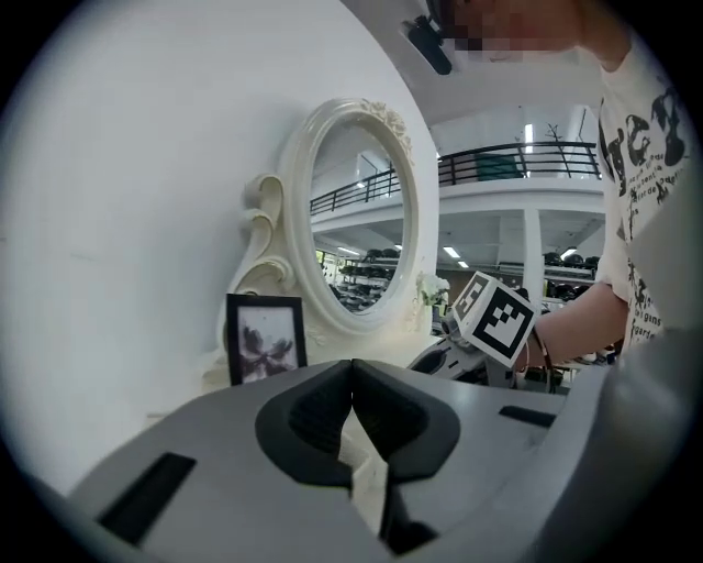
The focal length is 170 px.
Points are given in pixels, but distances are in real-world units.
Input: What's the as-the-crow-flies distance from point 367,159 to point 266,360?
Output: about 22.1in
Input: What's the as-the-crow-flies distance from point 443,363 to point 288,278?
Output: about 10.0in
Input: What's the as-the-crow-flies distance from point 253,293 to point 298,355?
Output: about 4.6in
Input: How far away from the viewer does point 266,360 sit?
Output: about 8.0in
